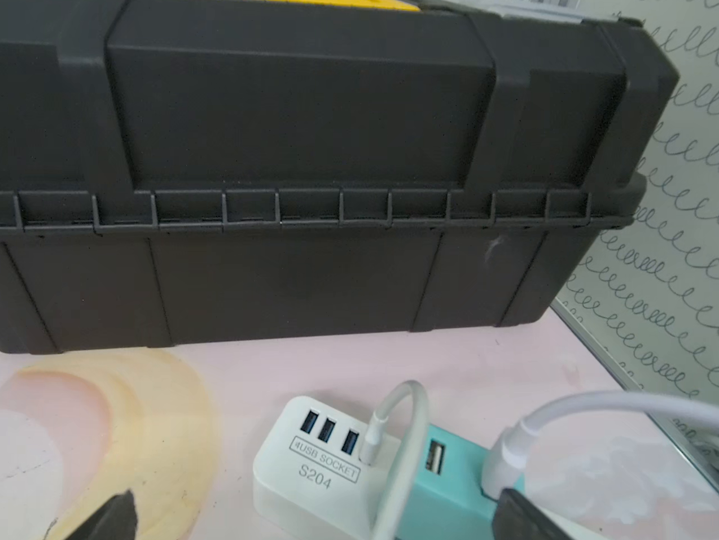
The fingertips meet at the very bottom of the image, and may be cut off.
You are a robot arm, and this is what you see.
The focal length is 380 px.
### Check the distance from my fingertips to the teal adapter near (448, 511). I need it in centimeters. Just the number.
5.5

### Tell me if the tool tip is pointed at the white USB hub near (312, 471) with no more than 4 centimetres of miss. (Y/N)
N

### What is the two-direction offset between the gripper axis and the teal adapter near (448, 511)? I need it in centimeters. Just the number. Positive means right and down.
(4.4, 2.5)

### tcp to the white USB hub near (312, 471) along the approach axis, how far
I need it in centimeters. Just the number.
5.9

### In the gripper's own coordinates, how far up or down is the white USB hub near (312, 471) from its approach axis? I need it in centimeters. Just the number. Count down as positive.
5.5

